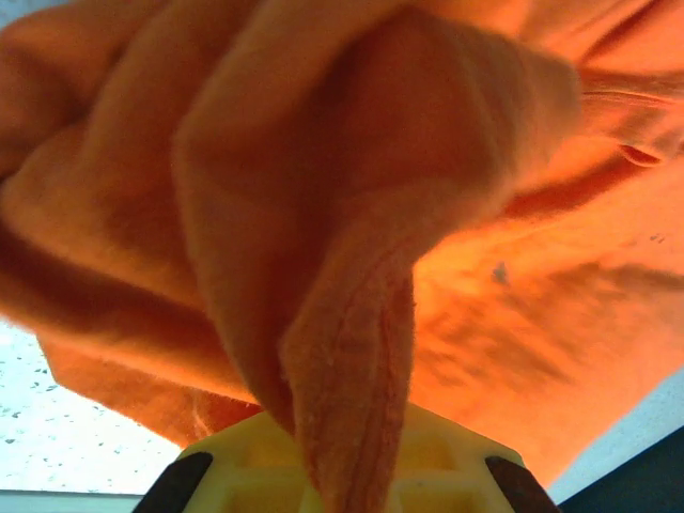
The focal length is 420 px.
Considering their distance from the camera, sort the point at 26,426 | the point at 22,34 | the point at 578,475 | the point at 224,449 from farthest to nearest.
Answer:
1. the point at 578,475
2. the point at 26,426
3. the point at 22,34
4. the point at 224,449

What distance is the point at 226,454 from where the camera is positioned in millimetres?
63

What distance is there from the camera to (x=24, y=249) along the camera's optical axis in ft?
0.34

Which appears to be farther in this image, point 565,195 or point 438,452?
point 565,195

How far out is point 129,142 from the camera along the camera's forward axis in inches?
3.91

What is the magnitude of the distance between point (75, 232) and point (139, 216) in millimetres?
15

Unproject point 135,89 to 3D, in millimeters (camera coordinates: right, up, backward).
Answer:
(-48, 39, -97)

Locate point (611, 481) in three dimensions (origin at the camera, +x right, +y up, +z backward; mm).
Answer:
(464, -387, -707)

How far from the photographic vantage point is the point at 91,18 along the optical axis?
0.09m

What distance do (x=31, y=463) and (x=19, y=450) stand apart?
1.2cm

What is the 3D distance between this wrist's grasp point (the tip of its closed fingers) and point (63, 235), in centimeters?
8.0

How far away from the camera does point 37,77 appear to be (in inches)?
3.79

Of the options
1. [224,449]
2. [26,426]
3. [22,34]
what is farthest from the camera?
[26,426]

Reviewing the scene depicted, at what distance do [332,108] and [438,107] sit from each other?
0.088ft

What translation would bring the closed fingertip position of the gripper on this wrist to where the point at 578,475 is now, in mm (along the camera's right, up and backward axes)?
(355, -295, -525)

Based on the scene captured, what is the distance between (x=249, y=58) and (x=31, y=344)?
0.13 meters

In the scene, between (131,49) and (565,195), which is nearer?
(131,49)

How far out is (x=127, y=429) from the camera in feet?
0.63

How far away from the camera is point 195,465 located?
0.198 feet

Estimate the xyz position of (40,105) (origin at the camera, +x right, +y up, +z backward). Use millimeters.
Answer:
(-73, 36, -99)

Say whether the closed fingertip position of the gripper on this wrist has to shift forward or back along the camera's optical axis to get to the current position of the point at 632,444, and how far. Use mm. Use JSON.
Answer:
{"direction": "forward", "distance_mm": 511}

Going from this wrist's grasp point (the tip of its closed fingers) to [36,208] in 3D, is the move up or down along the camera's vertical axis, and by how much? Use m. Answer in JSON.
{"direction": "up", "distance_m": 0.046}

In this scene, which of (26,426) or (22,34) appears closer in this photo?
(22,34)

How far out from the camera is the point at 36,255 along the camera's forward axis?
0.11 meters

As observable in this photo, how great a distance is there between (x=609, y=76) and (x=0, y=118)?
182 millimetres

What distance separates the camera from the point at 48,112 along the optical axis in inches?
3.94
